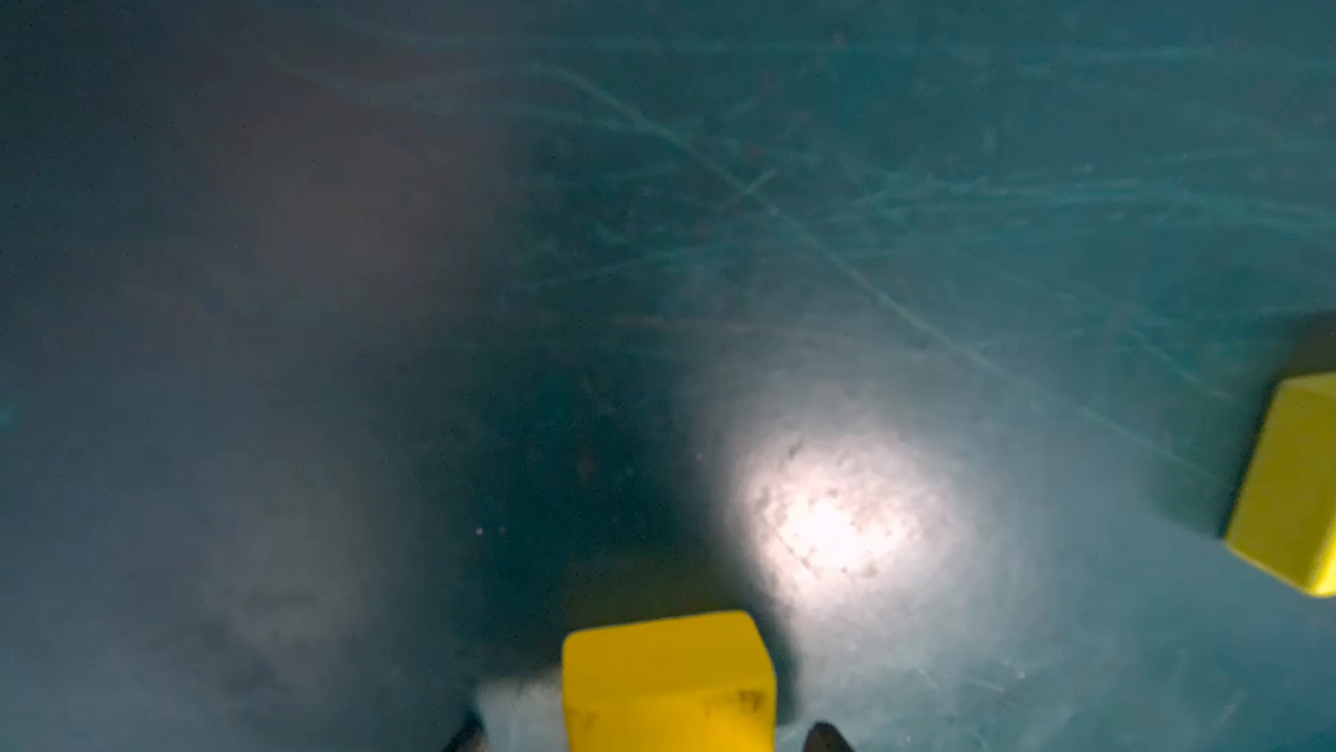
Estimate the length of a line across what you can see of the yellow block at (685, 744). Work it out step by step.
Actual span ≈ 2.9 cm
Edge pixels: (570, 744), (773, 744)
Span in the image = 773 − 570 = 203 px
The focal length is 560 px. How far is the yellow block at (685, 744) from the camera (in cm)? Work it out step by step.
Depth = focal length × actual span / span in the image = 560 × 2.9 / 203 = 8.0 cm
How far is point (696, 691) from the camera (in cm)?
7.7
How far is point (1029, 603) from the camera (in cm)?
9.7
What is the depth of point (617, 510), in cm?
8.2
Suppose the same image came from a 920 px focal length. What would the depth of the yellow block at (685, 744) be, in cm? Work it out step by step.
Depth = focal length × actual span / span in the image = 920 × 2.9 / 203 = 13.1 cm
